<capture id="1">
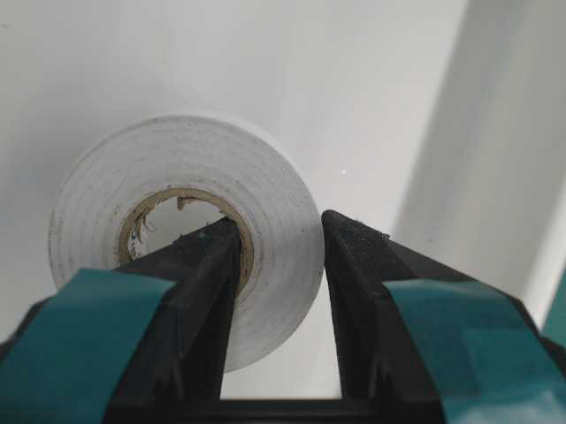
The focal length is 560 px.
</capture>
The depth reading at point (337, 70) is 19.2cm.
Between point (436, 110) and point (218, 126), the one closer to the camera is point (218, 126).
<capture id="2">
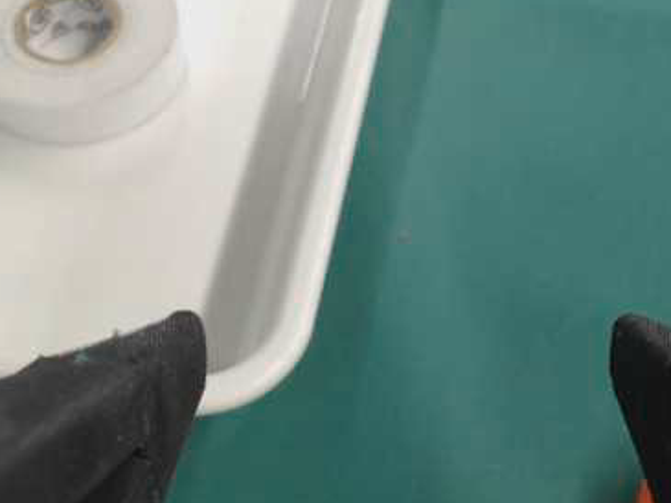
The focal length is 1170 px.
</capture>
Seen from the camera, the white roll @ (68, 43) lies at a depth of 42.0cm.
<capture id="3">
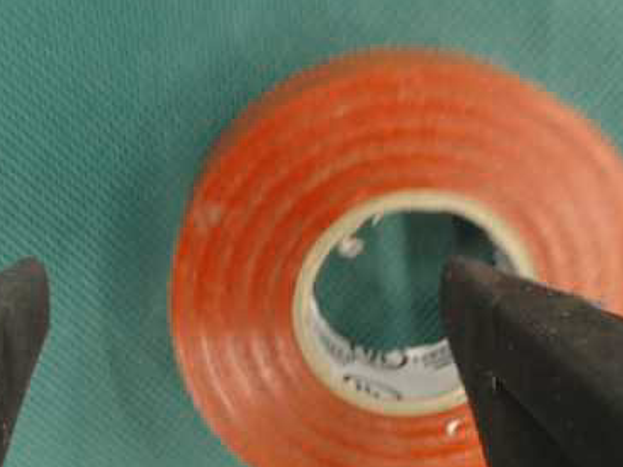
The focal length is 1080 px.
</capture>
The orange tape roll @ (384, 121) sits 15.6cm from the camera.
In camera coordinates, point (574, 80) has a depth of 17.4cm.
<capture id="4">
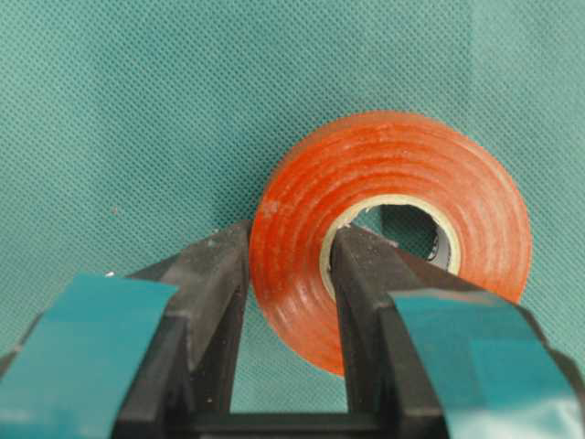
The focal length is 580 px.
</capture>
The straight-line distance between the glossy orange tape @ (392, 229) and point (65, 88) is 9.8cm.
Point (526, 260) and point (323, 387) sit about 7.4cm from each other.
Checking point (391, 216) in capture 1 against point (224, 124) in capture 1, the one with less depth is point (224, 124) in capture 1.
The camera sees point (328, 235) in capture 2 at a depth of 34.2cm.
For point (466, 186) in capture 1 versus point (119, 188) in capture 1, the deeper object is point (466, 186) in capture 1.
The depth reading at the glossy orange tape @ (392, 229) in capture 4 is 16.8cm.
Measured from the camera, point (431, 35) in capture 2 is 43.9cm away.
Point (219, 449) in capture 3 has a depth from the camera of 18.8cm.
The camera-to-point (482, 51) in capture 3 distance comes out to 17.1cm.
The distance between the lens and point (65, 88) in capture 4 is 15.6cm.
